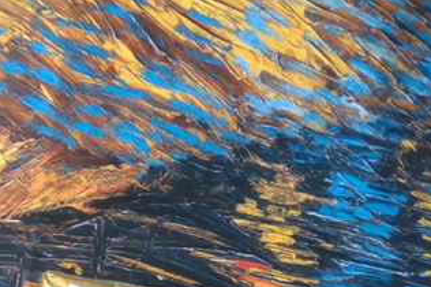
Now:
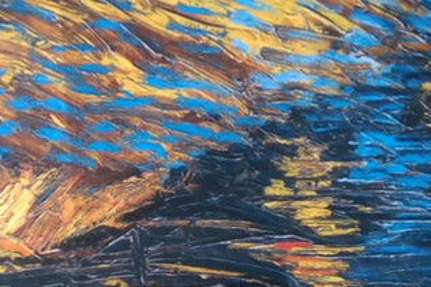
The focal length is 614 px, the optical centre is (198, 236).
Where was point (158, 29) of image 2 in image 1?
[166, 28]
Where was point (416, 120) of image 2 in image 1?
[389, 173]
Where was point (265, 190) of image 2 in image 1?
[237, 207]
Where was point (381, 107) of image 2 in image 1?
[360, 153]
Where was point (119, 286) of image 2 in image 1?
[73, 270]
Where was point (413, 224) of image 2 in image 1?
[368, 269]
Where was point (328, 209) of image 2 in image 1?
[292, 238]
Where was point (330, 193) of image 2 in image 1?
[298, 223]
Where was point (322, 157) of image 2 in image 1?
[297, 188]
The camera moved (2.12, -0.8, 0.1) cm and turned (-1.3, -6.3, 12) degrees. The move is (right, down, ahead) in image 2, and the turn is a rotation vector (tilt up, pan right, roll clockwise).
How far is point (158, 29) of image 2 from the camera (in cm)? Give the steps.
In image 1: (166, 28)
Lens distortion: small
Corrected for the turn = (166, 28) rotated by (1.3, 6.3, -12) degrees = (189, 17)
Parallax in x = 189 - 158 = 31 px
Pixels from centre = 189 - 198 = -9 px
Depth = (focal length · move right - pixels from centre · move ahead) / parallax = (614 · 2.12 - (-9) · 0.1) / 31 = (1301.68 - (-0.9)) / 31 = 1302.58 / 31 = 42.0 cm
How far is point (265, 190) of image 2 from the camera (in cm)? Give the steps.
In image 1: (237, 207)
Lens distortion: small
Corrected for the turn = (237, 207) rotated by (1.3, 6.3, -12) degrees = (297, 178)
Parallax in x = 297 - 265 = 32 px
Pixels from centre = 297 - 198 = 99 px
Depth = (focal length · move right - pixels from centre · move ahead) / parallax = (614 · 2.12 - 99 · 0.1) / 32 = (1301.68 - 9.9) / 32 = 1291.78 / 32 = 40.4 cm
